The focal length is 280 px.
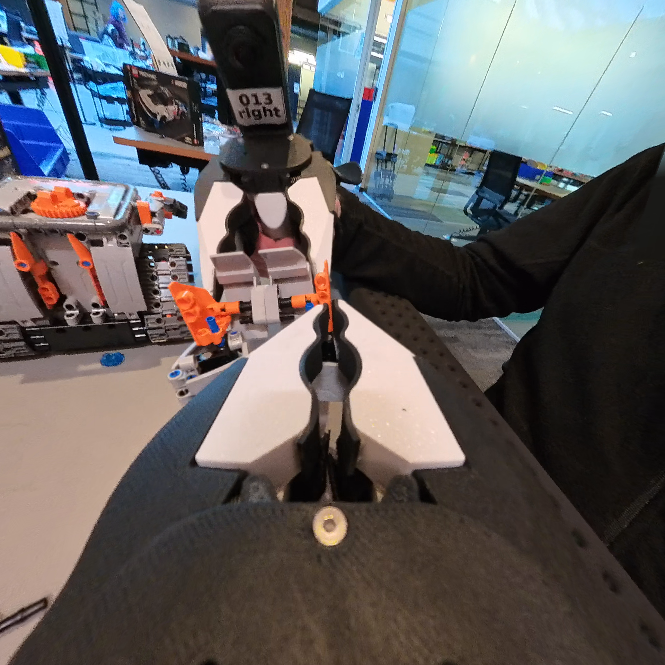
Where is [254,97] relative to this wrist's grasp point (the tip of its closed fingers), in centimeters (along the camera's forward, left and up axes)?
(5.1, 5.7, 15.5)

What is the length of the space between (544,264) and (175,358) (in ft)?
1.37

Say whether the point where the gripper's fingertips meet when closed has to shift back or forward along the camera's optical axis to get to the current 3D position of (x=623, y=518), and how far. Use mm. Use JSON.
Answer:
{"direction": "forward", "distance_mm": 72}

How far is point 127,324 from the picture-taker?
233mm

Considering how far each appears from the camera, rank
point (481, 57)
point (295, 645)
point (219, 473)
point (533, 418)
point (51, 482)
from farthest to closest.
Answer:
1. point (481, 57)
2. point (533, 418)
3. point (51, 482)
4. point (219, 473)
5. point (295, 645)

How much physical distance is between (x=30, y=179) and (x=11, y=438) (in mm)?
195

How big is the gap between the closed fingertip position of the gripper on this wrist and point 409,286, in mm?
249

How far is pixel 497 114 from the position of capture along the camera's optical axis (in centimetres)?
213.8

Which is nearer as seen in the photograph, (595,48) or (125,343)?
(125,343)

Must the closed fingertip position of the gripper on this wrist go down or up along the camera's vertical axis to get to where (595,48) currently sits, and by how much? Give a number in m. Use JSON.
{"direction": "up", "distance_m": 1.579}

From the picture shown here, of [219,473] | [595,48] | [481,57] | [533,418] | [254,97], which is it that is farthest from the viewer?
[481,57]

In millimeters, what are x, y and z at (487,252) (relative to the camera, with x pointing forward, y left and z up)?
(377, -209, 108)

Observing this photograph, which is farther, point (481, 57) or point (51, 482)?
point (481, 57)

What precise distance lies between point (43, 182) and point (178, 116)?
1.61m

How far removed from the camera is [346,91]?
4.47m

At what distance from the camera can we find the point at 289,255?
155mm

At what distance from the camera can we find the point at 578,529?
0.609ft

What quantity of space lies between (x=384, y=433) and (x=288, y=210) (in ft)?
0.60

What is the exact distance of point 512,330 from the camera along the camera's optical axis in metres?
1.94

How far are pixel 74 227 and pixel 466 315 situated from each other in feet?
1.45

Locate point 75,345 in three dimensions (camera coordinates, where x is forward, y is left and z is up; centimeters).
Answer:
(23.0, 21.2, -1.1)

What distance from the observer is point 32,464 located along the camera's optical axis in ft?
0.57

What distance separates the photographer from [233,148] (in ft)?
0.72

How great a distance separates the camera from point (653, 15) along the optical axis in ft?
4.48

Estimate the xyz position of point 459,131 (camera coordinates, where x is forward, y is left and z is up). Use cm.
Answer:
(252.0, -114.6, 181.6)

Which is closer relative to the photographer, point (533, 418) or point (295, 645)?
point (295, 645)

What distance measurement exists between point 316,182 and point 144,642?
0.750 ft
